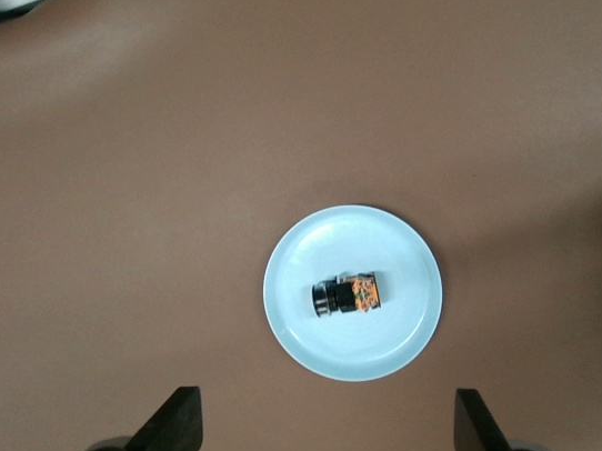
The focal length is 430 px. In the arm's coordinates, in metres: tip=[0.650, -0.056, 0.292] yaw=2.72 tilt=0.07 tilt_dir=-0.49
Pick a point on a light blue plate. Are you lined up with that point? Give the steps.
Light blue plate: at (345, 239)
Spot straight below the gripper: (364, 289)
Gap right in the picture ≈ -0.019 m
Gap up in the picture ≈ 0.050 m
Picture right, in the arm's axes = (cos(yaw), sin(yaw)) = (cos(2.72), sin(2.72)) = (-0.912, 0.409)
Picture up, in the arm's axes = (-sin(yaw), cos(yaw)) = (-0.409, -0.912)
Move = gap right × picture right + gap up × picture up = -0.019 × (-0.912, 0.409) + 0.050 × (-0.409, -0.912) = (-0.003, -0.053) m
Target = tip + move = (0.650, -0.056) + (-0.003, -0.053) = (0.647, -0.109) m
Length of the move = √((-0.003)² + (-0.053)²) = 0.053 m
Lined up (within 0.02 m)? 0.053 ≥ 0.02, so no
